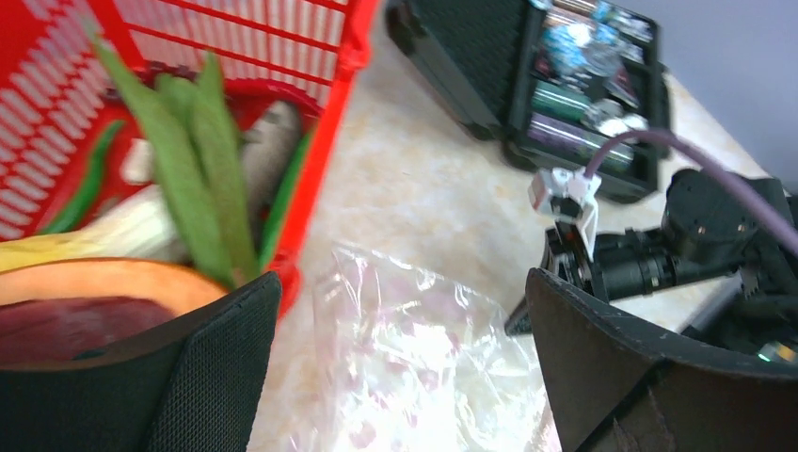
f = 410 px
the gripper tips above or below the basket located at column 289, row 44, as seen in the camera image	below
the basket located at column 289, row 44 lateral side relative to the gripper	left
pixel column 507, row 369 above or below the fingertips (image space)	below
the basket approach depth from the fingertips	34.1 centimeters
